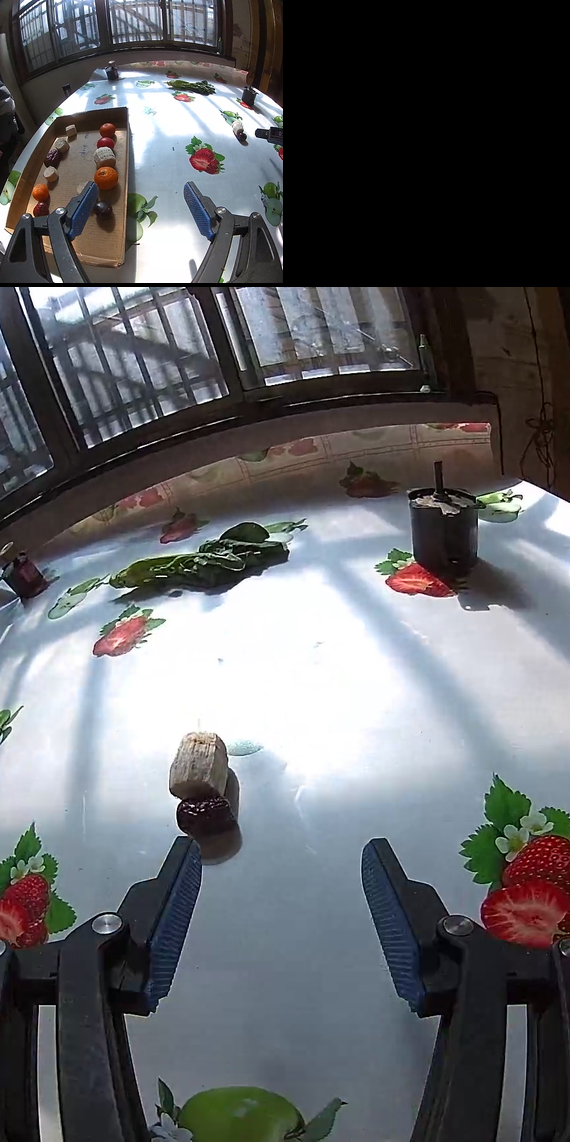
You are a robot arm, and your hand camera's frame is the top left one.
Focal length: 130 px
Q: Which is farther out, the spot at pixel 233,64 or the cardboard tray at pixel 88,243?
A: The more distant is the spot at pixel 233,64.
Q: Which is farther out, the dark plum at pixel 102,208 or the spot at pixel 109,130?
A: The more distant is the spot at pixel 109,130.
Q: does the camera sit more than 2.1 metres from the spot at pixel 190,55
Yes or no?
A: no
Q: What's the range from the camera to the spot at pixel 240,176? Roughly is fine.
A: Depth: 19 centimetres.
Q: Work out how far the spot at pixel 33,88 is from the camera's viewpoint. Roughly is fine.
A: Roughly 124 centimetres.
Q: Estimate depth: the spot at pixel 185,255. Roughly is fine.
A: Somewhere near 11 centimetres.
